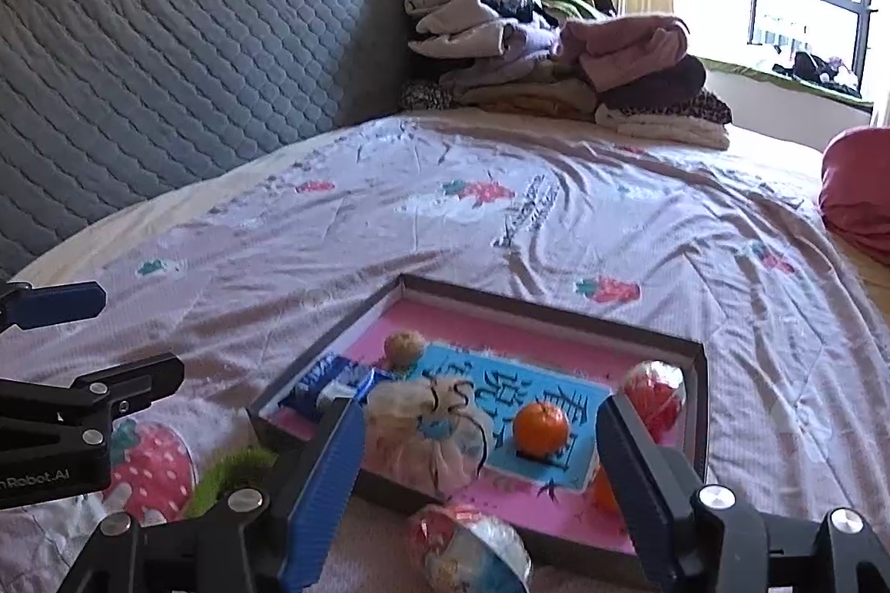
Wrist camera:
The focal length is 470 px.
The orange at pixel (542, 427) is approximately four centimetres in width.
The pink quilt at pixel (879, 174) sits sixty centimetres from the camera.
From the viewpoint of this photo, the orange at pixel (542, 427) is thirty centimetres away.
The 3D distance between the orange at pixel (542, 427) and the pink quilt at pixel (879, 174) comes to seventy-eight centimetres.
